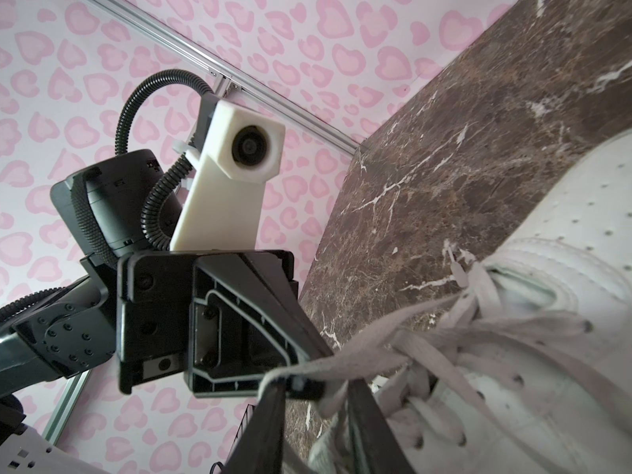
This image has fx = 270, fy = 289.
Which sits closer to the camera, point (316, 199) or point (139, 303), in this frame?
point (139, 303)
Estimate the camera's range to point (407, 364).
105 millimetres
Measure how much further back point (306, 83) is relative to point (512, 191).
440 millimetres
So how far is point (316, 199) from point (306, 83)?
283 millimetres
Camera distance of point (99, 442)?
625 millimetres
How long would a straight line from point (78, 26) to point (139, 303) be?
897 millimetres
What's the length of the vector from point (407, 364) to point (99, 442)?
862 millimetres
